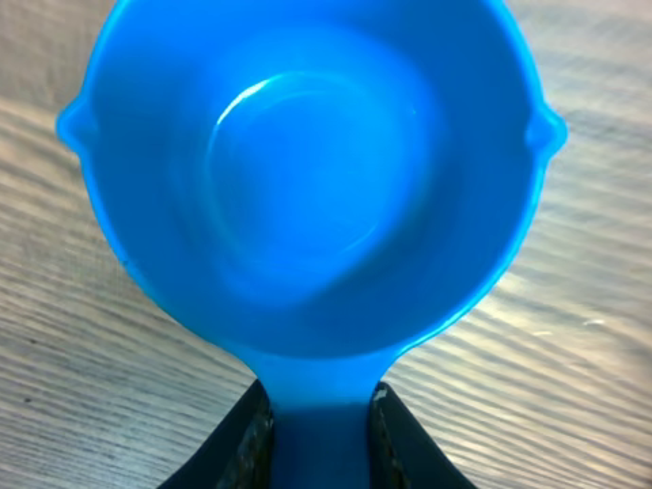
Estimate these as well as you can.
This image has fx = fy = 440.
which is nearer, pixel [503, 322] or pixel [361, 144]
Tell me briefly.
Of pixel [503, 322] and pixel [361, 144], the lower depth value goes to pixel [361, 144].
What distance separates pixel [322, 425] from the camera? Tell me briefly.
Relative to the camera, pixel [322, 425] sits at a depth of 3.1 inches.
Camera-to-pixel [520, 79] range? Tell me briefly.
The range from the camera to pixel [520, 79] is 3.3 inches.
